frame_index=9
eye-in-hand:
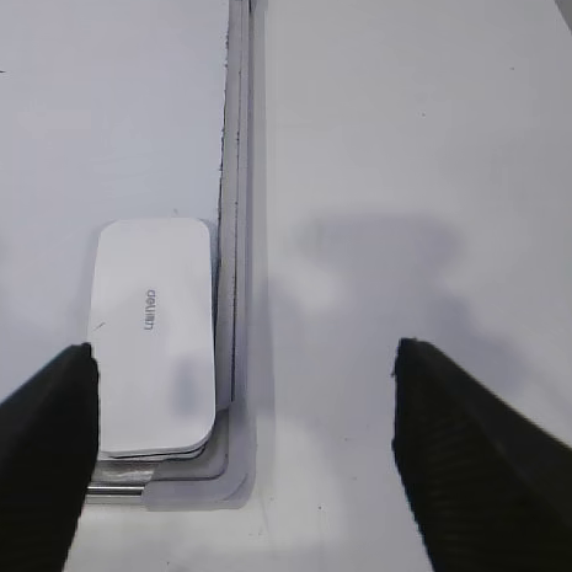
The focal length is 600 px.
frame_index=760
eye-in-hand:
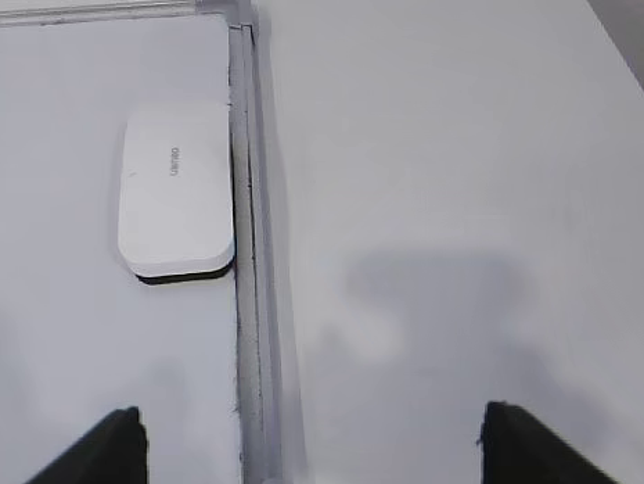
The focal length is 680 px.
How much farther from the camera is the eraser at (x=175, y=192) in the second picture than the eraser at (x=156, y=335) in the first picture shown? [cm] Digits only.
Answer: 9.0
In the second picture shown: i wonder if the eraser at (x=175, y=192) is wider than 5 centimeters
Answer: Yes
